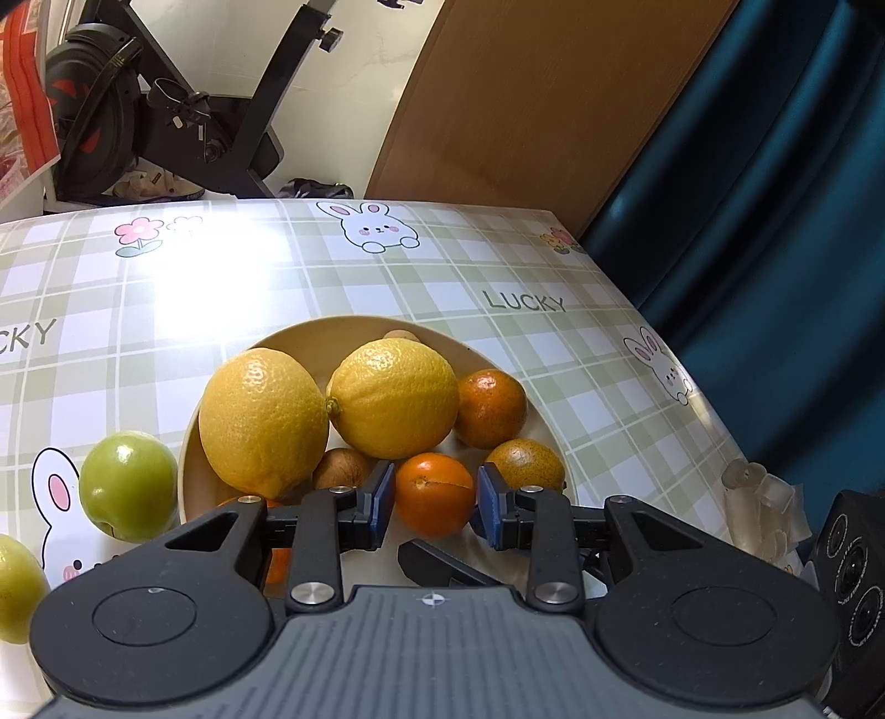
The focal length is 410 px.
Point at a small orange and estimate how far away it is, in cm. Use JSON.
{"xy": [437, 493], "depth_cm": 14.3}
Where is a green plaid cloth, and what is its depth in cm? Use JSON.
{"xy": [581, 343], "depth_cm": 33.6}
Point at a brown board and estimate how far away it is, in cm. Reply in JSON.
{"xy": [526, 111], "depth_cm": 42.2}
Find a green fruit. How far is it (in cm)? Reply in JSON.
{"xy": [130, 487], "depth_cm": 11.5}
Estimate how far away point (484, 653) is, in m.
0.045
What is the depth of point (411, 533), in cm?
18.3
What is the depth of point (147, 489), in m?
0.120
